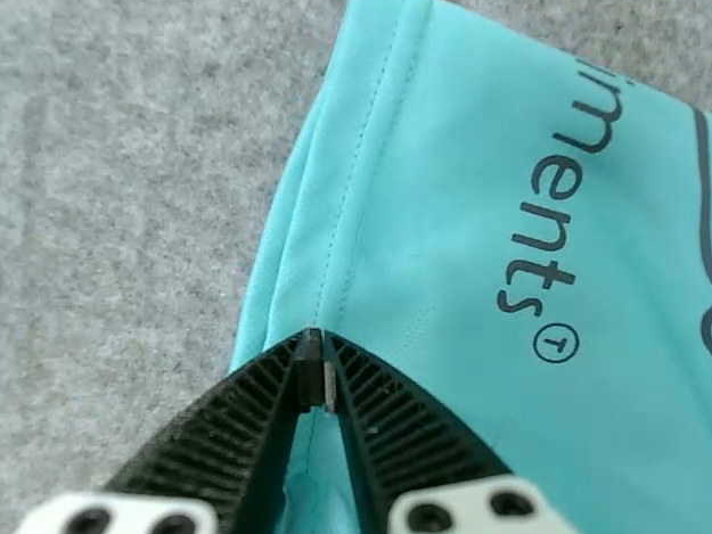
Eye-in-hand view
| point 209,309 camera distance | 5.4 inches |
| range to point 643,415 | 5.6 inches |
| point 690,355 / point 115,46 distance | 6.8 inches |
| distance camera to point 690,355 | 5.6 inches |
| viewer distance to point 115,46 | 5.3 inches |
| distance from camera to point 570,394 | 5.6 inches |
